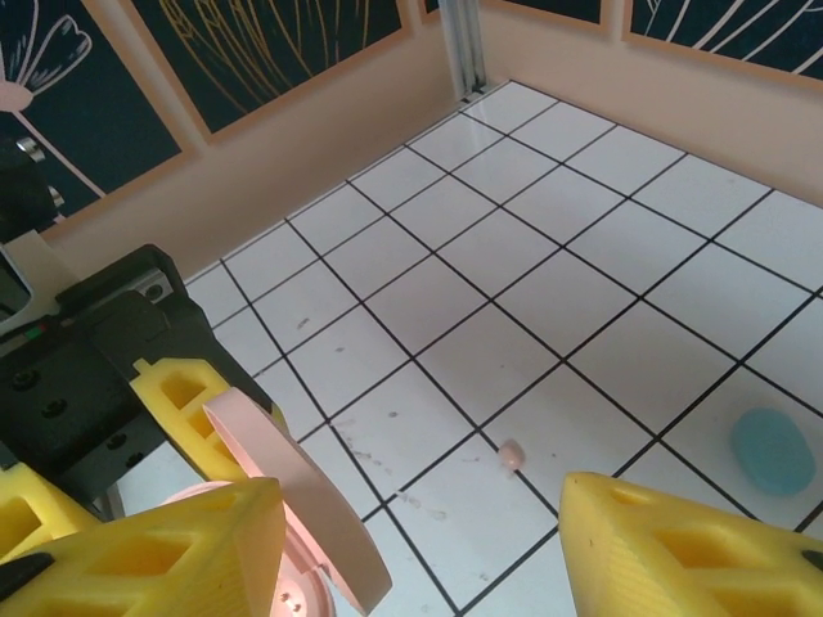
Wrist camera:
Q1. Give the lateral move that would center the gripper on the teal earbud @ x=772, y=451. Give it in centimeters. Tell me briefly.
A1. Measured sideways from the fingers, the position of the teal earbud @ x=772, y=451 is 25.5 cm right.

Q2. Does the pink earbud @ x=512, y=455 lie closer than 72 cm to the tips of the claw?
A2. yes

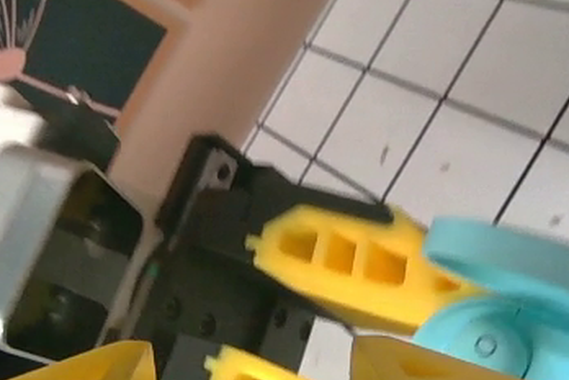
Q3. Give the lateral move that would center the gripper on the case @ x=566, y=339. Give it in centimeters. Tell me briefly.
A3. Measured sideways from the fingers, the position of the case @ x=566, y=339 is 6.7 cm right.

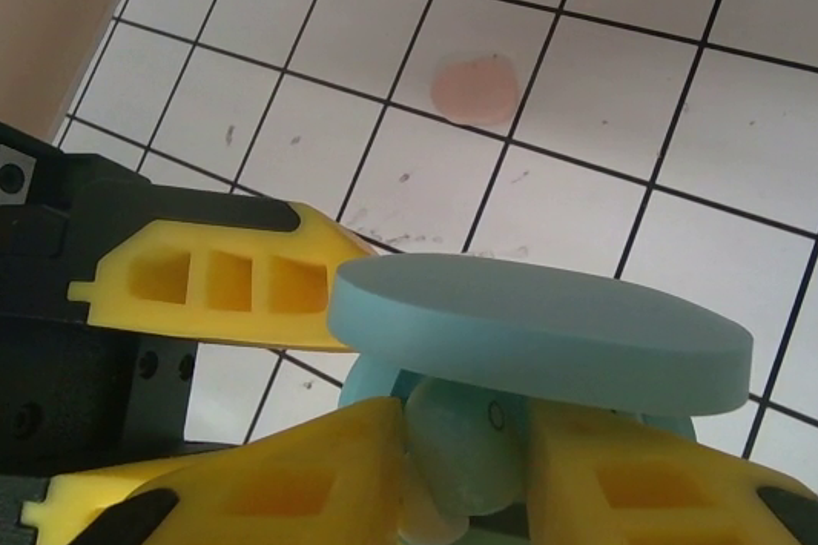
Q4. Give the lateral move that would center the gripper on the lid @ x=544, y=327. Give it in centimeters. Tell me briefly.
A4. Measured sideways from the fingers, the position of the lid @ x=544, y=327 is 0.9 cm right.

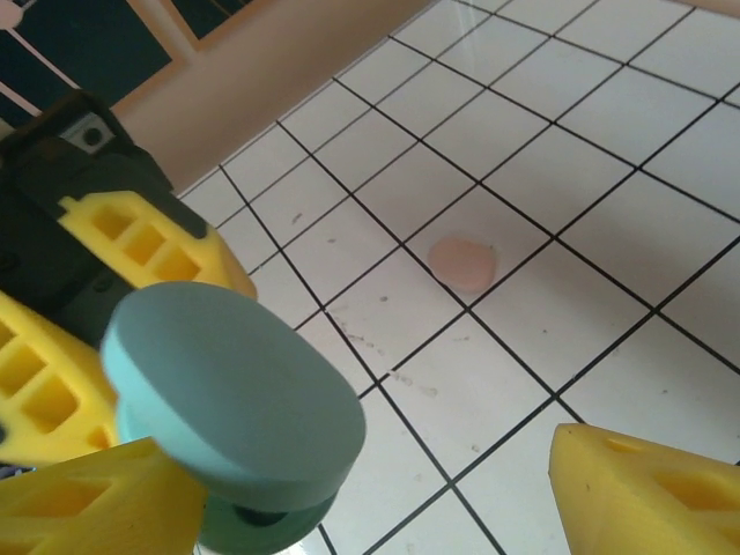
Q5. Give the lateral move that would center the gripper on the lid @ x=231, y=387. Give it in centimeters. Tell me briefly.
A5. Measured sideways from the fingers, the position of the lid @ x=231, y=387 is 2.8 cm left.

